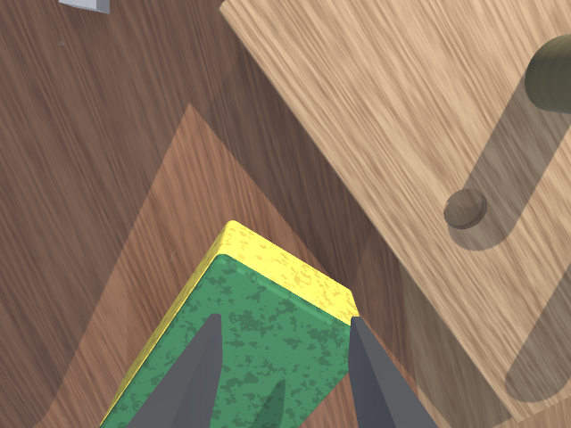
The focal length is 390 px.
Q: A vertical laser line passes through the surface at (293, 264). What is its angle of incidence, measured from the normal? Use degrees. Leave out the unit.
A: 90
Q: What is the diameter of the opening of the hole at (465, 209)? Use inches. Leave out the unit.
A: 0.6
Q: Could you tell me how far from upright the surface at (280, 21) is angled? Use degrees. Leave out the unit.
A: 90
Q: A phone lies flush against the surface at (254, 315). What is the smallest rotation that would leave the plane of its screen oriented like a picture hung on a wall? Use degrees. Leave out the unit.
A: 90
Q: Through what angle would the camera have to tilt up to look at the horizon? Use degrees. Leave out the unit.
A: 70
